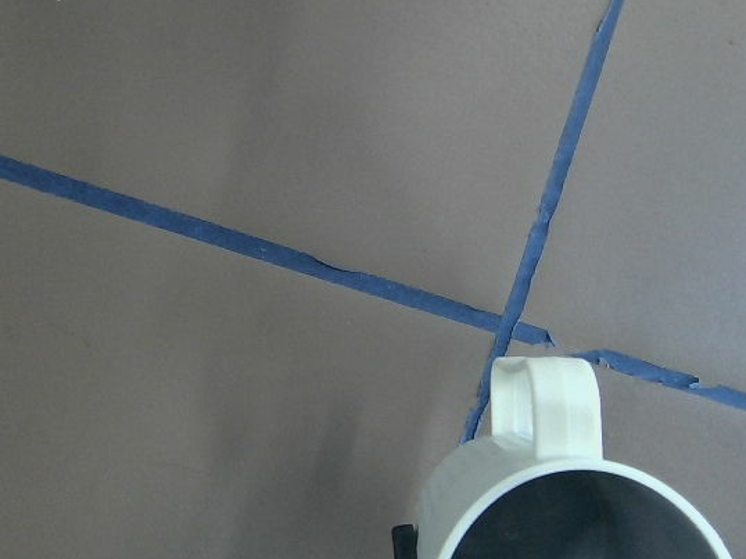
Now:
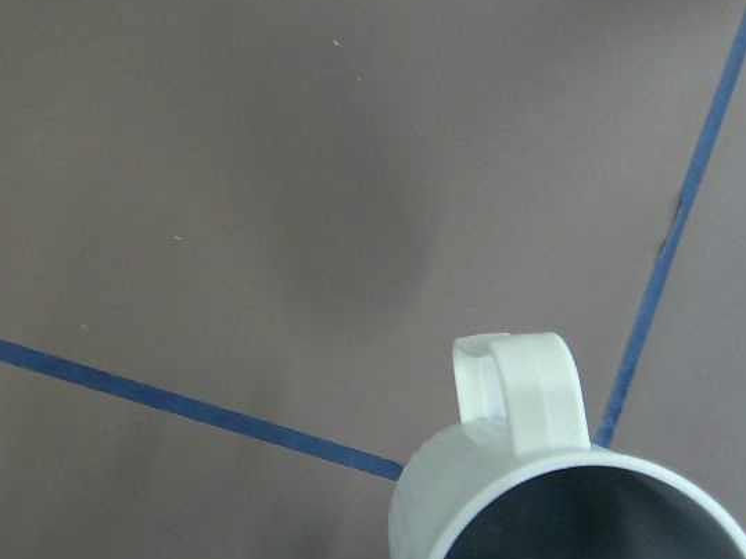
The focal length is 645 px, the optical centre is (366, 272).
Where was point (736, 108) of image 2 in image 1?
out of view
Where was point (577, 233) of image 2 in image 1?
[504, 4]
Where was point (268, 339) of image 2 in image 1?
[165, 116]
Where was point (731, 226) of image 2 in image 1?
[672, 2]
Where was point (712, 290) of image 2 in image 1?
[653, 72]
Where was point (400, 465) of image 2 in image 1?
[320, 260]
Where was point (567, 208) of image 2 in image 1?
out of view
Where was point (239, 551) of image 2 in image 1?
[146, 353]
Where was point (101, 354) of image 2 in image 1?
out of view
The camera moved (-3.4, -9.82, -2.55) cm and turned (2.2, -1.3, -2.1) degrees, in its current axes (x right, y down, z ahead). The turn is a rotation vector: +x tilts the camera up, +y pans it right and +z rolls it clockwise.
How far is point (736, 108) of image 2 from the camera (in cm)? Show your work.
In image 1: out of view, so can't triangulate
Depth ≈ 36.2 cm
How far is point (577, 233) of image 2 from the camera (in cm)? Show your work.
In image 1: (504, 4)
Lens distortion: small
Corrected for the turn = (504, 4) rotated by (-2.2, 1.3, 2.1) degrees = (526, 37)
Shift in y = 37 − 233 = -196 px
Pixels from centre = 37 − 272 = -235 px
Depth = (focal length × move down − pixels from centre × move ahead) / shift = (645 × (-9.82) − (-235) × (-2.55)) / (-196) = (-6333.9 − 599.25) / (-196) = -6933.15 / (-196) = 35.4 cm
